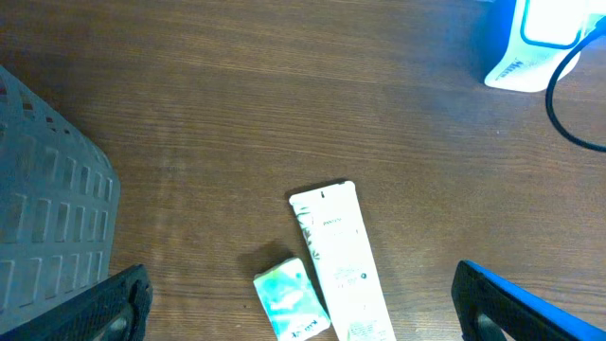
my fingertips and the grey basket at pixel (60, 184), less than 30cm apart? True or false?
Answer: True
In the image from the wrist camera, what shift lines the gripper up on the small teal packet at pixel (294, 308)?
Answer: 1.0cm to the left and 18.2cm down
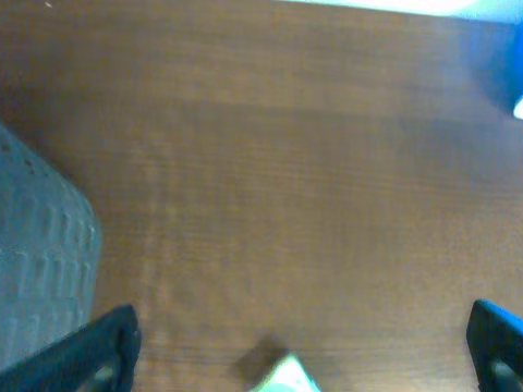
my fingertips and the grey basket at pixel (27, 227), less than 9cm apart? True or false?
Answer: False
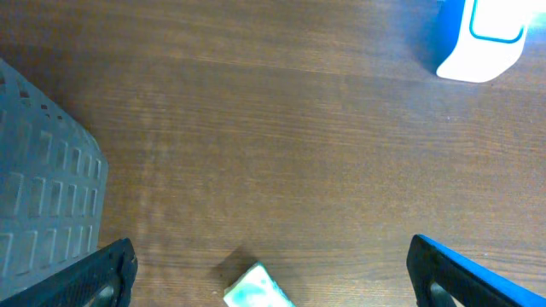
my fingertips and the grey basket at pixel (54, 165), less than 10cm apart? True or false?
Answer: False
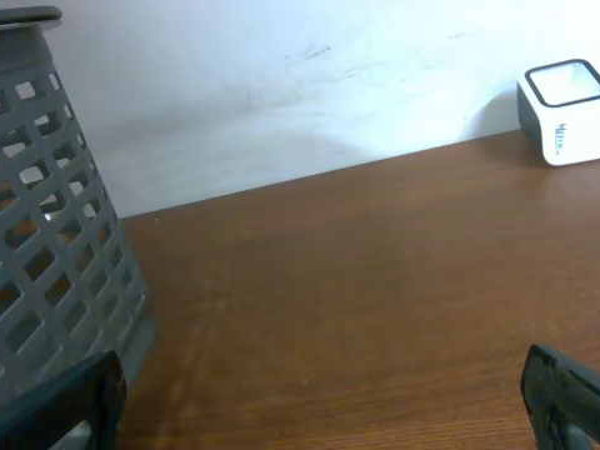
my fingertips and the grey basket at pixel (38, 289), less than 10cm apart? True or false?
Answer: False
